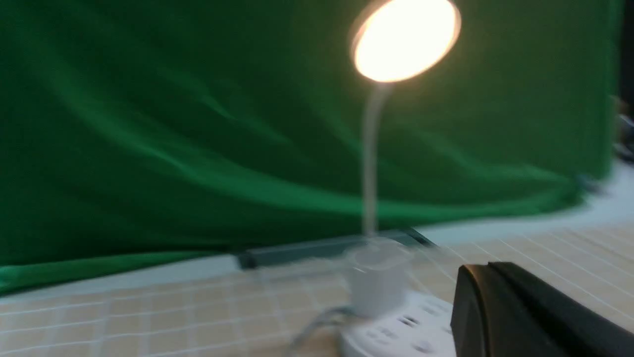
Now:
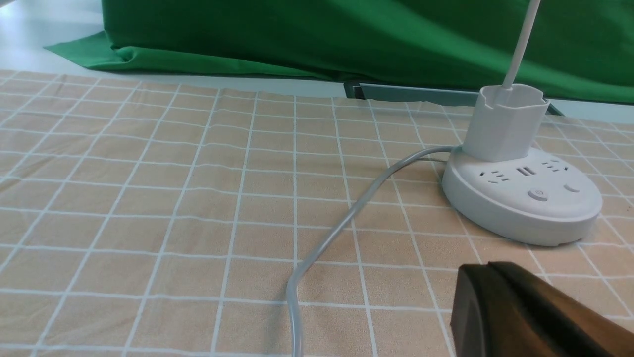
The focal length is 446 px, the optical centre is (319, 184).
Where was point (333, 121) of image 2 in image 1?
[230, 300]
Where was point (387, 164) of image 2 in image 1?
[290, 340]
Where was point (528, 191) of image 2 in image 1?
[415, 345]
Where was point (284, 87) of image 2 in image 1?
[176, 272]
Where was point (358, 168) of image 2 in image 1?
[260, 351]
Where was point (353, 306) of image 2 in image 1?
out of view
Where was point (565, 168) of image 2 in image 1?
[442, 309]
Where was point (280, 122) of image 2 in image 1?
[175, 316]
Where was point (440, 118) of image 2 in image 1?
[330, 272]
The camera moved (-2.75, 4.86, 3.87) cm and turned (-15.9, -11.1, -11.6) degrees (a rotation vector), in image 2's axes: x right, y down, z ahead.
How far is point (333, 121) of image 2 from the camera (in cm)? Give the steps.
In image 1: (230, 300)
Lens distortion: small
With the camera's turn undone = (230, 300) rotated by (15.9, 11.1, 11.6) degrees = (311, 162)
Parallax in y = 162 - 121 = 41 px
Pixels from centre = 162 - 184 = -22 px
Depth = (focal length * move down - pixels from centre * move ahead) / parallax = (446 * 4.86 - (-22) * 3.87) / 41 = (2167.56 - (-85.14)) / 41 = 2252.7 / 41 = 54.9 cm
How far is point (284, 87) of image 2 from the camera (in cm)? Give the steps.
In image 1: (176, 272)
Lens distortion: small
With the camera's turn undone = (176, 272) rotated by (15.9, 11.1, 11.6) degrees = (266, 126)
Parallax in y = 126 - 87 = 39 px
Pixels from centre = 126 - 184 = -58 px
Depth = (focal length * move down - pixels from centre * move ahead) / parallax = (446 * 4.86 - (-58) * 3.87) / 39 = (2167.56 - (-224.46)) / 39 = 2392.02 / 39 = 61.3 cm
